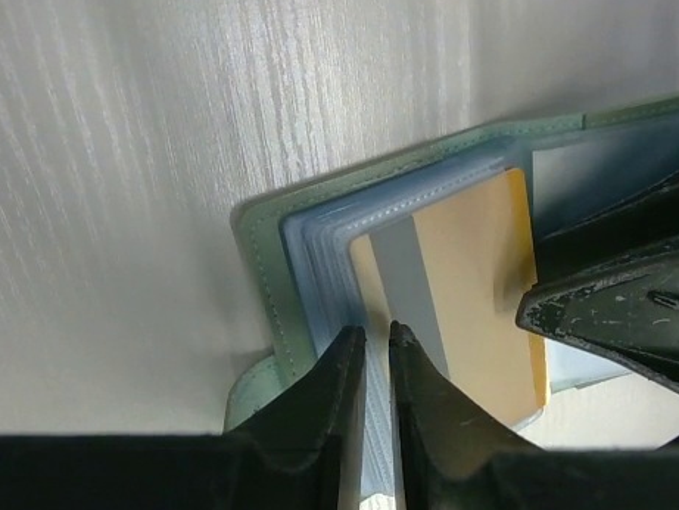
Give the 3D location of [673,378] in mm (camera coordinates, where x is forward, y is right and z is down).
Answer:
(148, 90, 33)

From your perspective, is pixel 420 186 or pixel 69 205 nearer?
pixel 69 205

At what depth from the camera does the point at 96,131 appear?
120 millimetres

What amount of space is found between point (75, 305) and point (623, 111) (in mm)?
150

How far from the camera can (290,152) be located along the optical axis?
13.9 centimetres

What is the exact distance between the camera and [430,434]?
78mm

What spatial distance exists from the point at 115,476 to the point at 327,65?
11.8cm

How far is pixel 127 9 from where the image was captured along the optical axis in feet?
0.378

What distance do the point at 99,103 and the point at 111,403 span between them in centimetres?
6.9

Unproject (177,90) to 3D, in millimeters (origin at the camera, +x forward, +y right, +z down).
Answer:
(124, -34, -35)

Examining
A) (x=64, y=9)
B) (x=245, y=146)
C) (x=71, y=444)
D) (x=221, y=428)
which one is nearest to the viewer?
(x=71, y=444)

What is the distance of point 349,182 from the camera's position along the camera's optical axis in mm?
145

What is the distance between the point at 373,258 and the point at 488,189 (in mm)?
36

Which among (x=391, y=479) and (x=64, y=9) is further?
(x=391, y=479)

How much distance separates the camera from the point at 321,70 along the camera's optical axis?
0.136m

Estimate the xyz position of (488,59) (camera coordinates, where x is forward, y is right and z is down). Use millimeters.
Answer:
(154, 40, -53)

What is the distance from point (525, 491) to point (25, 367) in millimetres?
125

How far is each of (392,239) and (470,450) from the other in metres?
0.079

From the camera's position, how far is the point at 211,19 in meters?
0.122

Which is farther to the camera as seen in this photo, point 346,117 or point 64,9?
point 346,117

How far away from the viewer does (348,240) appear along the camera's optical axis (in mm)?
140

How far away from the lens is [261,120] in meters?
0.133

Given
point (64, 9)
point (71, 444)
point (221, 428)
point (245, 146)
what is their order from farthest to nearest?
1. point (221, 428)
2. point (245, 146)
3. point (64, 9)
4. point (71, 444)
